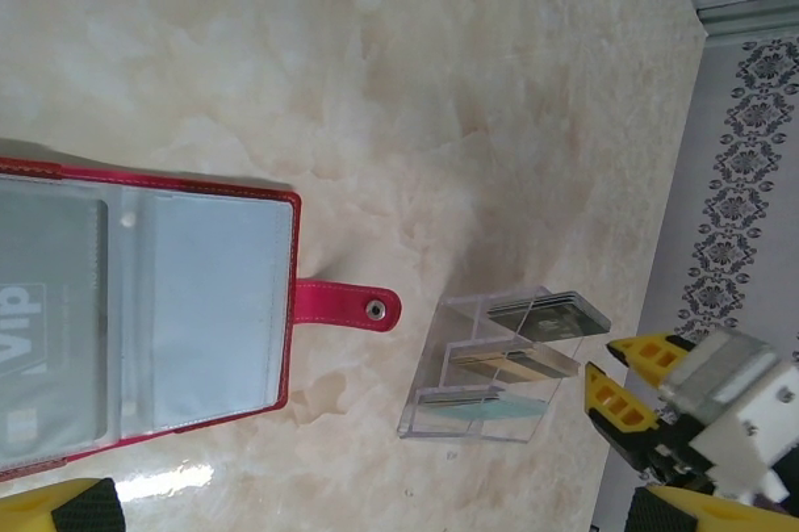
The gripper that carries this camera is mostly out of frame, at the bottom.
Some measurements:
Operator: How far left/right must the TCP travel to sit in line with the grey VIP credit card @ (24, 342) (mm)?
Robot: left 111
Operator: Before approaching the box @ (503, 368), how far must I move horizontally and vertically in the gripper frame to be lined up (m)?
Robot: right 0.081 / down 0.096
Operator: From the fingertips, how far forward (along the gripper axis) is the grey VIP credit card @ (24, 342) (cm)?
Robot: 7.3
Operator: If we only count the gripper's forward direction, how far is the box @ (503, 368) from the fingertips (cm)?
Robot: 20.6
